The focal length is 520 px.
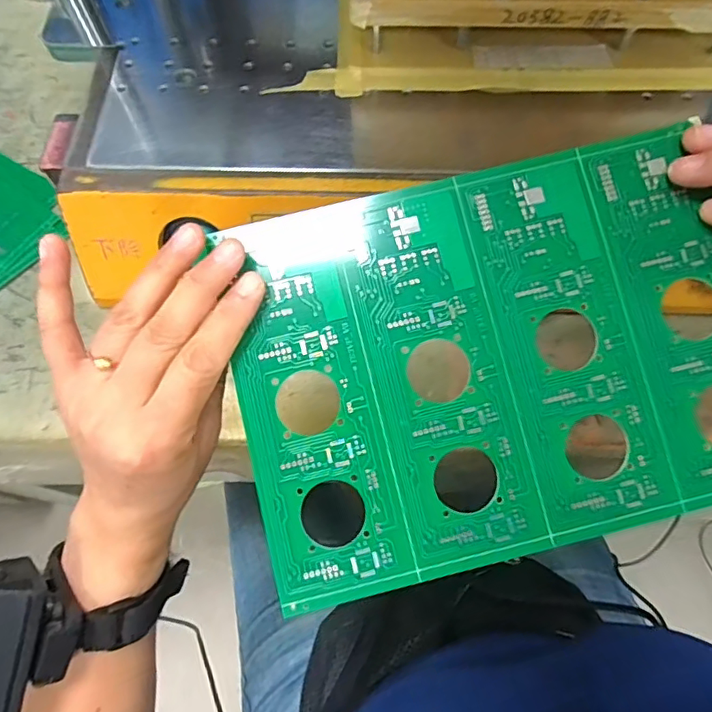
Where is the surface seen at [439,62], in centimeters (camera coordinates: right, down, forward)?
(6.5, -22.6, 38.8)

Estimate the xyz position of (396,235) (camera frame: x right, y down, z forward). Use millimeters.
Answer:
(20, -56, 237)

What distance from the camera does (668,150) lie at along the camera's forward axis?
238 millimetres

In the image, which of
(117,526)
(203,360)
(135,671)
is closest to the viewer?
(203,360)

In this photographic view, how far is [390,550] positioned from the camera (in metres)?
0.224

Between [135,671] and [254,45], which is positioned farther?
[254,45]

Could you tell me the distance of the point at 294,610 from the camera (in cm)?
22.3

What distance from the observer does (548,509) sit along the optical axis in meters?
0.225

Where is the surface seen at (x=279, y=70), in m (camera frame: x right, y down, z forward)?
(-0.058, -0.220, 0.392)

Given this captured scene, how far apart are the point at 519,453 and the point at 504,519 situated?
0.029 meters

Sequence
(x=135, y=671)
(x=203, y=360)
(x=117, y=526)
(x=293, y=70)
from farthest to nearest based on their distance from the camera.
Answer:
(x=293, y=70) > (x=135, y=671) > (x=117, y=526) > (x=203, y=360)

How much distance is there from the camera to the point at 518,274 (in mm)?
232

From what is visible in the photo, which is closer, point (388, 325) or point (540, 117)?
point (388, 325)

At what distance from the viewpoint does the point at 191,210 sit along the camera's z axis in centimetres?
35.6

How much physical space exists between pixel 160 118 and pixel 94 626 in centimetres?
32.6

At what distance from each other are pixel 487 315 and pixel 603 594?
1.426 ft

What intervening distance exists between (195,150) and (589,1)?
29.1cm

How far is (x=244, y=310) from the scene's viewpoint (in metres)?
0.225

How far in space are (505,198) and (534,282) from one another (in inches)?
1.63

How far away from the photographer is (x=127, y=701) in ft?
0.950

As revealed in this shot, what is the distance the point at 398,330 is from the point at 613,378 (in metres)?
0.098

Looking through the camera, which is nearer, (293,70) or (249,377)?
(249,377)

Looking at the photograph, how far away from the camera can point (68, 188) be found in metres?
0.352
